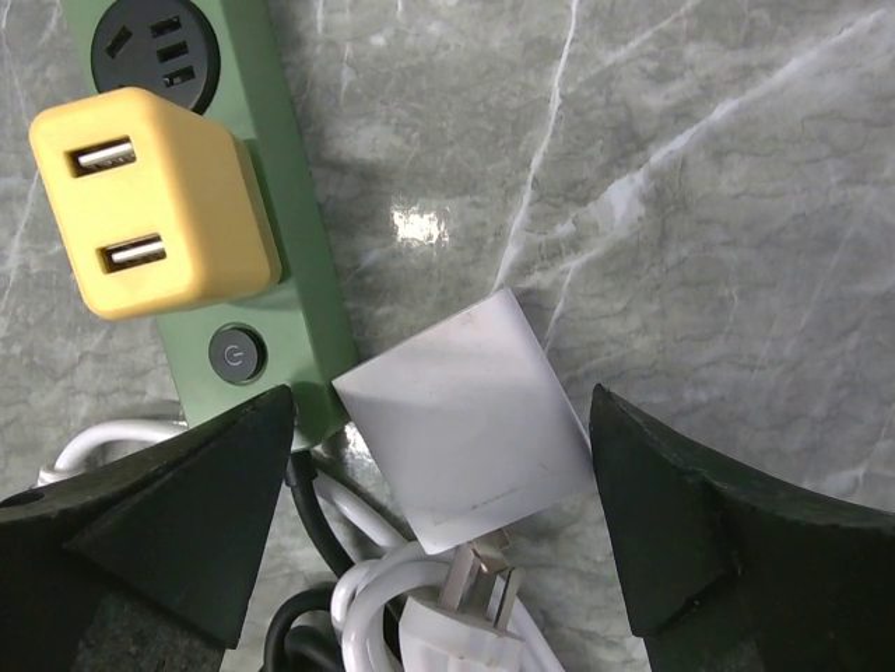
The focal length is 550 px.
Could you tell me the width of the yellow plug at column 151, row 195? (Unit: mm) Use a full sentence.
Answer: A grasp on the yellow plug at column 151, row 195 requires a jaw opening of about 45 mm.
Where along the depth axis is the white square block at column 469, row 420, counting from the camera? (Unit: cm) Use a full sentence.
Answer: The white square block at column 469, row 420 has a depth from the camera of 14.2 cm.
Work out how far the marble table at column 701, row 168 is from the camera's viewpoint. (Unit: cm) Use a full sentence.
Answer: The z-distance from the camera to the marble table at column 701, row 168 is 15.4 cm.
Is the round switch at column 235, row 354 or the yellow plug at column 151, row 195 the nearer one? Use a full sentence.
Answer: Comparing the round switch at column 235, row 354 with the yellow plug at column 151, row 195, the nearer to the camera is the yellow plug.
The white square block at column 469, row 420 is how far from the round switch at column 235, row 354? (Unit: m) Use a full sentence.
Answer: The vector from the round switch at column 235, row 354 to the white square block at column 469, row 420 has a length of 0.067 m.
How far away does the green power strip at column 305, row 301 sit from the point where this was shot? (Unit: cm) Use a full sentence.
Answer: The green power strip at column 305, row 301 sits 15.0 cm from the camera.
